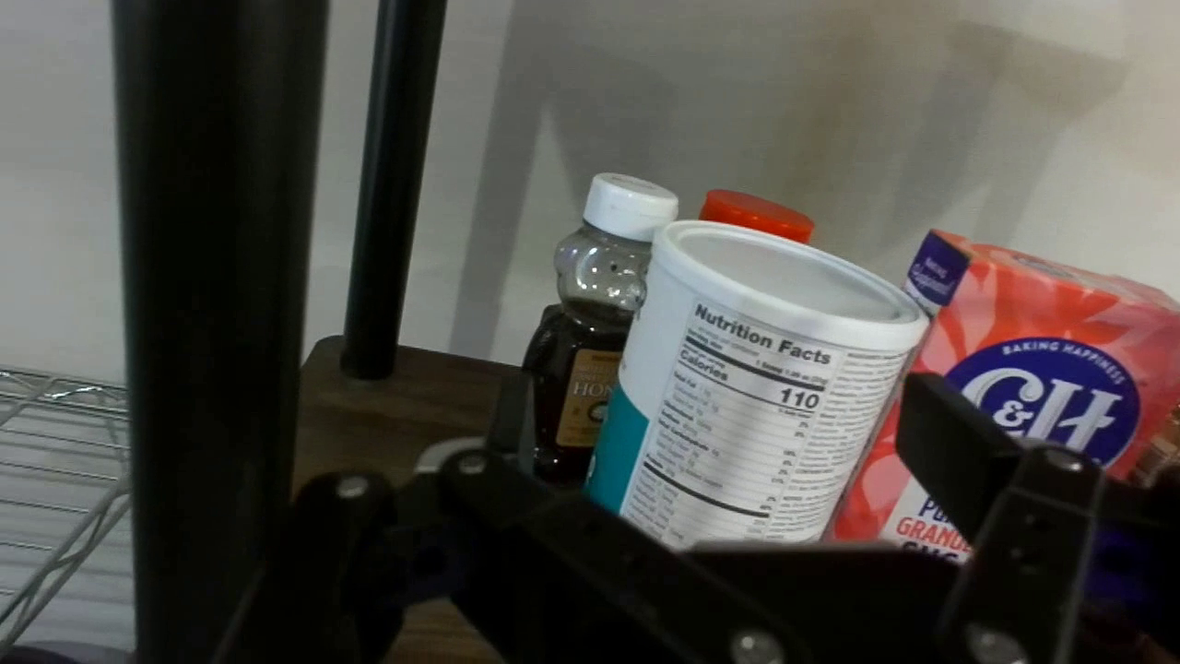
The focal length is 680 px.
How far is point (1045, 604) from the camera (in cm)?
7.6
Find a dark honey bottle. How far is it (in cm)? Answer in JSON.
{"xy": [585, 368], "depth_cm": 30.4}
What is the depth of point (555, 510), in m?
0.095
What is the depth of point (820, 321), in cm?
20.8
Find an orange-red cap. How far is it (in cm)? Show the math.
Position in the image: (756, 213)
Edge pixels: (704, 202), (813, 227)
Apparent size = sqrt((813 - 704)**2 + (227 - 202)**2) = 112 px
Real size ~ 5.2 cm
Depth = focal length * real size / apparent size = 680 * 5.2 / 112 = 31.6 cm
